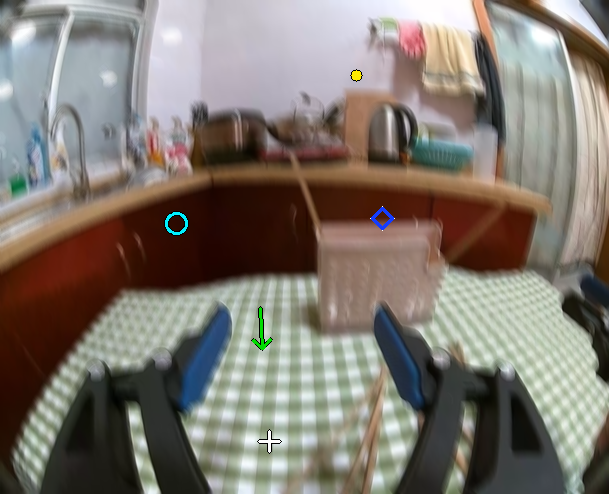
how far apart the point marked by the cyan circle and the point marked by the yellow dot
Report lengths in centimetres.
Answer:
106.9 centimetres.
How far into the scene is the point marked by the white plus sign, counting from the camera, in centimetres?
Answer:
18.6 centimetres.
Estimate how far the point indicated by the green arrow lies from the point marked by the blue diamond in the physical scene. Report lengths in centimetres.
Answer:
50.7 centimetres.
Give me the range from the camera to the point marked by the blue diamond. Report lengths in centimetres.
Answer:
67.5 centimetres.
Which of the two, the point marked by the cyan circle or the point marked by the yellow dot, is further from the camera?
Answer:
The point marked by the yellow dot.
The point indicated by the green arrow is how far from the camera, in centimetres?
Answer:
31.4 centimetres.
